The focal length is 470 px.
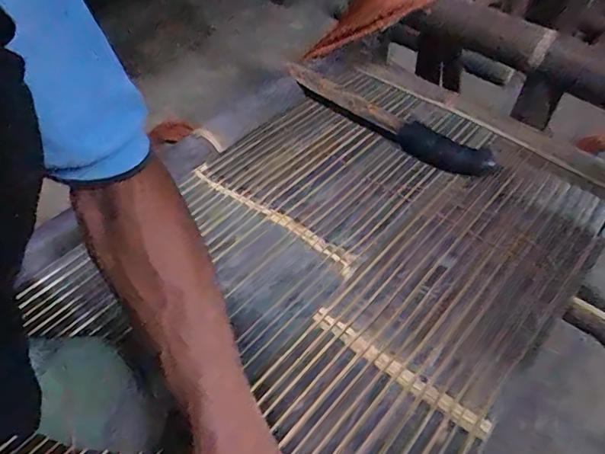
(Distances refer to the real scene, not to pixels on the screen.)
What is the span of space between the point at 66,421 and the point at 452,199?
1.597 feet

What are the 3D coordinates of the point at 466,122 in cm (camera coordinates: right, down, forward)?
(26.1, -16.6, 73.8)

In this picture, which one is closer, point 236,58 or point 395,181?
point 395,181

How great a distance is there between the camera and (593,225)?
59.2cm

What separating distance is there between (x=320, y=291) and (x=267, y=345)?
8.2 cm

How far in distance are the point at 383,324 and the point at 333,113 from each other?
1.226 feet

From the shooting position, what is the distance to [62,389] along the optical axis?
16.46 inches

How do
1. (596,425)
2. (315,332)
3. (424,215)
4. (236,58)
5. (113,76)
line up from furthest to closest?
(236,58), (596,425), (424,215), (315,332), (113,76)

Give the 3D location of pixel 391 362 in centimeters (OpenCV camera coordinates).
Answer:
(8.7, 13.3, 45.6)

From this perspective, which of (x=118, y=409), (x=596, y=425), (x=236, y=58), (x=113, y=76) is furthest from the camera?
(x=236, y=58)

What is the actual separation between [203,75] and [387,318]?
1062 millimetres

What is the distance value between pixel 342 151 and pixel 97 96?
45.7 centimetres

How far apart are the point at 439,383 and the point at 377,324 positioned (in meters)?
0.082

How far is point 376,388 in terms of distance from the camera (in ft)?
1.458

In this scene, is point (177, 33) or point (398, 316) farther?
point (177, 33)

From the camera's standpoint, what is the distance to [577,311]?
496mm

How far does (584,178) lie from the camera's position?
0.653 m

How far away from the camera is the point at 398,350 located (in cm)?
46.3

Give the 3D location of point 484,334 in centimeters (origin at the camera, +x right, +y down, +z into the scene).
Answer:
(19.1, 11.3, 48.8)

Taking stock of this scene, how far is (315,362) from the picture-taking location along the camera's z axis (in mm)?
463

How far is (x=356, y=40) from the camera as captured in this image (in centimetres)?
77.7

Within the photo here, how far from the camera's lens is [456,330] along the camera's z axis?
489 millimetres

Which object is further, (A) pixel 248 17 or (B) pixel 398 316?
(A) pixel 248 17
